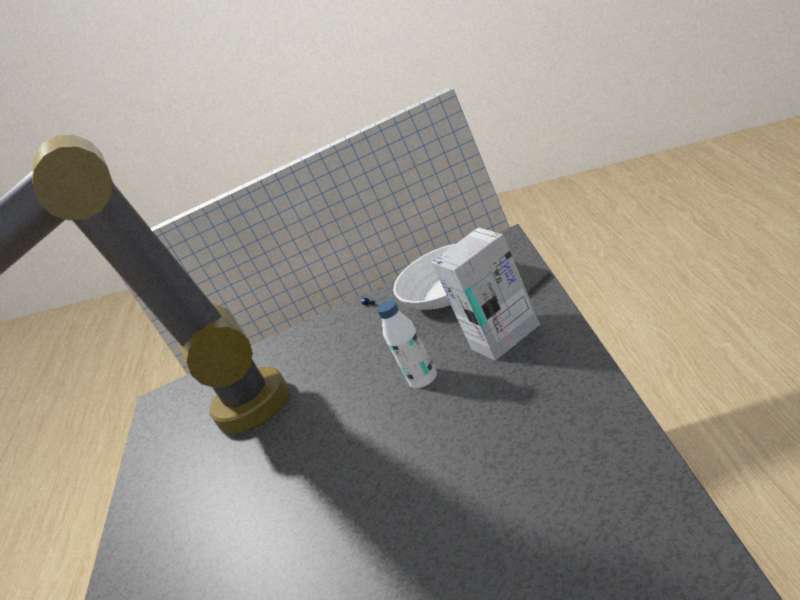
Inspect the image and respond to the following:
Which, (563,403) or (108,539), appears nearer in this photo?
(563,403)

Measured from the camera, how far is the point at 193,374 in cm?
130.5

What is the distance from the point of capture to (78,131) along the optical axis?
4392mm

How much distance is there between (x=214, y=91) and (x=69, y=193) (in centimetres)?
303.8

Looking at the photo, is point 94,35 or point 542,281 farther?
point 94,35

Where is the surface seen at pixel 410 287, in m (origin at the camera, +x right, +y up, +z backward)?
(0.019, 0.023, -1.503)

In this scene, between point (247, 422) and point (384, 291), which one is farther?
point (384, 291)

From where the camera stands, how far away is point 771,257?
8.803ft

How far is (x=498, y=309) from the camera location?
122.5cm

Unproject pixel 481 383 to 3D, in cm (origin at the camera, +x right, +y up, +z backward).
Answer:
(11.9, -12.2, -121.4)

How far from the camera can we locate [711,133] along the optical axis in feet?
11.51

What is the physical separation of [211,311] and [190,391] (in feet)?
1.01

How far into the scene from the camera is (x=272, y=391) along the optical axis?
1.37m

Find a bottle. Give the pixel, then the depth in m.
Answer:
(406, 345), 1.231 m

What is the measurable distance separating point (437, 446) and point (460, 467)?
6.3cm

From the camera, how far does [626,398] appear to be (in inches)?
41.79

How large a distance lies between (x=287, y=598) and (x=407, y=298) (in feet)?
1.99

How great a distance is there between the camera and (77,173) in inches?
45.13
